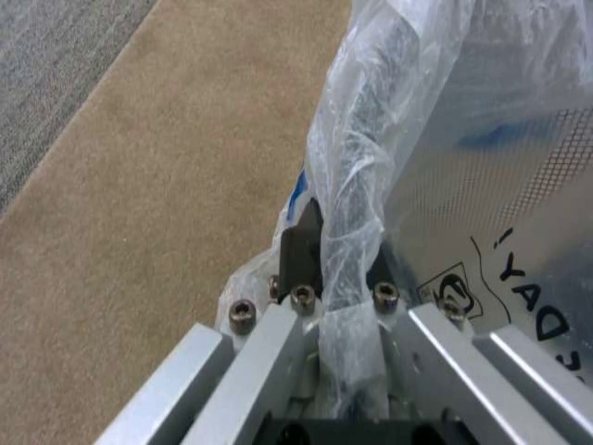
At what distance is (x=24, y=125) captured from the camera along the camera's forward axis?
42.3 centimetres

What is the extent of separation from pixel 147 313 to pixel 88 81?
11.93 inches

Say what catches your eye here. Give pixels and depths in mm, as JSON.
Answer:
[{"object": "trash bin", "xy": [470, 155], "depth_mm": 201}]

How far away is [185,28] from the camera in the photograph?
0.518 meters

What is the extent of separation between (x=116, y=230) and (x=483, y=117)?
40.7 cm

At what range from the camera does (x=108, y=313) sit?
35.4cm

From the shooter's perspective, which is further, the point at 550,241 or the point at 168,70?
the point at 168,70

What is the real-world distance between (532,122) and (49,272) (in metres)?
0.485

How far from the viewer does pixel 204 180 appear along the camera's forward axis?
42.7 cm

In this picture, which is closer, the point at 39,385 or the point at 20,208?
the point at 39,385

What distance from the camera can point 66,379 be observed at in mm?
327

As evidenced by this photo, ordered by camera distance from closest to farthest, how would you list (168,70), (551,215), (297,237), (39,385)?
(297,237) < (551,215) < (39,385) < (168,70)

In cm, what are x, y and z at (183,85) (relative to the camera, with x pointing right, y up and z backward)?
(-18.3, 16.6, -47.8)

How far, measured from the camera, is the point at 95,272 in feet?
1.205

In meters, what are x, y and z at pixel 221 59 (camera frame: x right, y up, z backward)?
(-0.130, 0.209, -0.506)

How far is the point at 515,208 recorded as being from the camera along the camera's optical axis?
203 millimetres

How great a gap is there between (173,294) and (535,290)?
35.8 centimetres

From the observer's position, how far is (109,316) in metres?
0.353
